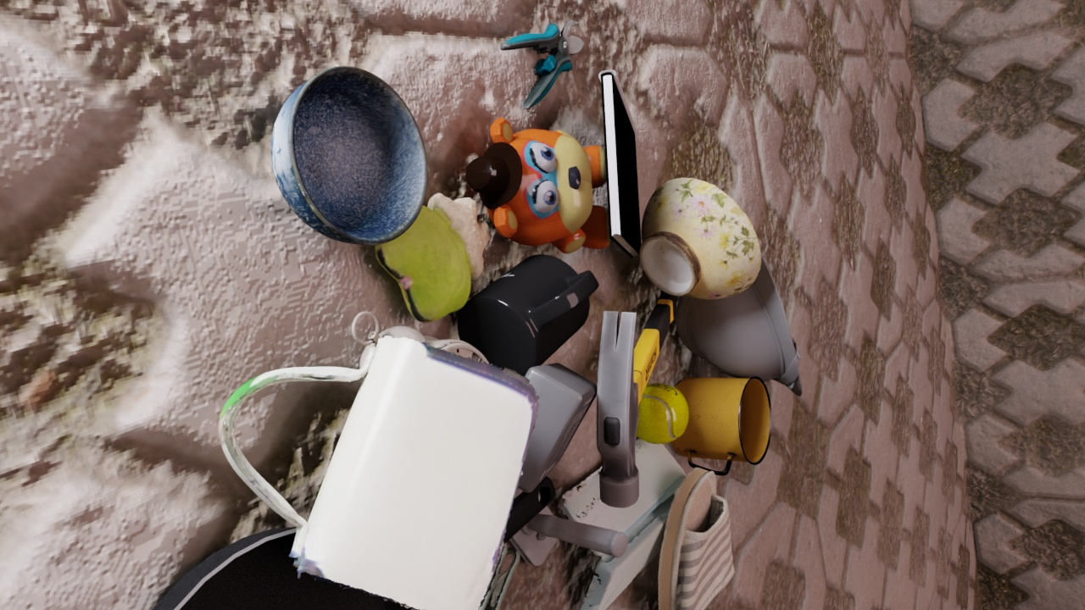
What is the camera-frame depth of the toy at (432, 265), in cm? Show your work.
Opposite edges: (403, 298), (486, 224)
Actual size across the view ≈ 8.8 cm
Apparent size = √((486 - 403)² + (298 - 224)²) = 111 px
Focal length ≈ 780 px
Depth = focal length × actual size / apparent size = 780 × 8.8 / 111 = 61.8 cm
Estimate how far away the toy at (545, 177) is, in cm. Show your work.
Opposite edges: (465, 179), (606, 179)
Actual size across the view ≈ 12.4 cm
Apparent size = 606 - 465 = 141 px
Depth = focal length × actual size / apparent size = 780 × 12.4 / 141 = 68.6 cm
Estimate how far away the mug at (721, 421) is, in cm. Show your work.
Opposite edges: (671, 443), (769, 443)
Actual size across the view ≈ 11.5 cm
Apparent size = 769 - 671 = 98 px
Depth = focal length × actual size / apparent size = 780 × 11.5 / 98 = 91.5 cm
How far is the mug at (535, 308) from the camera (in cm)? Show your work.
Opposite edges: (489, 362), (588, 270)
Actual size across the view ≈ 11.1 cm
Apparent size = √((588 - 489)² + (362 - 270)²) = 135 px
Depth = focal length × actual size / apparent size = 780 × 11.1 / 135 = 64.1 cm
